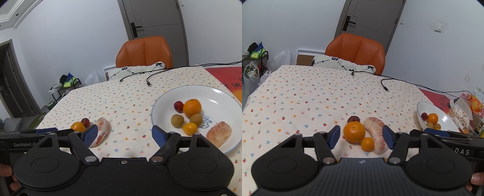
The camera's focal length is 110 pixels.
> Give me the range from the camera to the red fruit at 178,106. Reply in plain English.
23.0 centimeters from the camera.
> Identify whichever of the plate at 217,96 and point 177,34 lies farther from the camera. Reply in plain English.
Point 177,34 is the farther one.
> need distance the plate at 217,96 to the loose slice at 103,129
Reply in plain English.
Just about 28.5 centimeters.
